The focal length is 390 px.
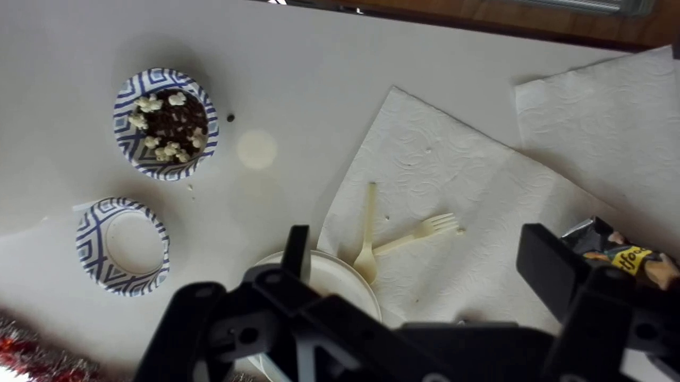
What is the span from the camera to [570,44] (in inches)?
18.68

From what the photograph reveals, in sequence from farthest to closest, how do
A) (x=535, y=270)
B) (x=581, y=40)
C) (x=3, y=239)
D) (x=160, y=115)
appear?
(x=3, y=239) > (x=160, y=115) > (x=581, y=40) > (x=535, y=270)

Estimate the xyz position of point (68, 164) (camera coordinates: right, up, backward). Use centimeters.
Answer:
(-42.4, 4.5, -60.4)

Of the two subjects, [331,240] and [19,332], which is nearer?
[331,240]

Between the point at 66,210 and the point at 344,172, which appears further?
the point at 66,210

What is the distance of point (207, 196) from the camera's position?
57.8 cm

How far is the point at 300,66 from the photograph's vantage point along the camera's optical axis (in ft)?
1.72

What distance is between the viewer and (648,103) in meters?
0.47

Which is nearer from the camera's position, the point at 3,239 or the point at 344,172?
the point at 344,172

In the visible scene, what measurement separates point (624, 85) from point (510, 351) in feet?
1.69

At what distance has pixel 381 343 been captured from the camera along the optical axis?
3.24 inches

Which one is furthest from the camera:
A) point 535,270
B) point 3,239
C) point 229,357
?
point 3,239

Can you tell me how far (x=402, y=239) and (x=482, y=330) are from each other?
44.9 cm

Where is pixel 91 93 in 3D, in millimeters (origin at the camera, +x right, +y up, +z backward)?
(-372, 148, -577)

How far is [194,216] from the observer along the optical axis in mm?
587

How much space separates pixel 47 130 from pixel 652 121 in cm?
83.8

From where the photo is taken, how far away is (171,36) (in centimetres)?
54.4

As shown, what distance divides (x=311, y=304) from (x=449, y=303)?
0.49 metres

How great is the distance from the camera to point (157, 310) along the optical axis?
2.061 ft

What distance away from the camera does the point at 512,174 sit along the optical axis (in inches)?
19.98

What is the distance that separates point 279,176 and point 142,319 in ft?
1.11

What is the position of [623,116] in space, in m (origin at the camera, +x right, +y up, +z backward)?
(0.342, 0.094, -0.476)

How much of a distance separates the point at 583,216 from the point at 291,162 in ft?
1.28
